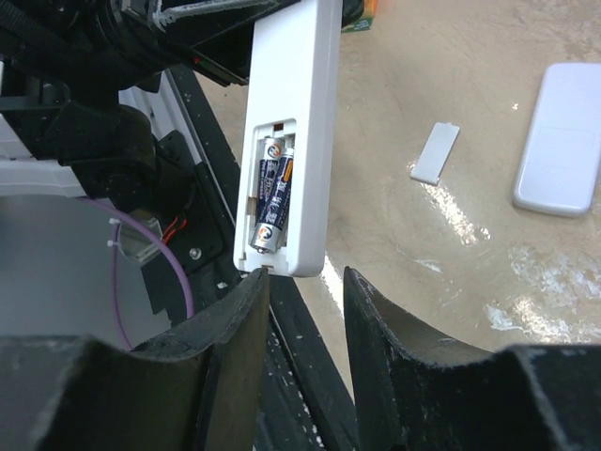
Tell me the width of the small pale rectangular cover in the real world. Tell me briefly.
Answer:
Close to 2.4 centimetres.
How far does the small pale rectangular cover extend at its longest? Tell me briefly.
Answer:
Looks like 6.4 centimetres.
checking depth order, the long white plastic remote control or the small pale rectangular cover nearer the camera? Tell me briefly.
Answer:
The long white plastic remote control, I think.
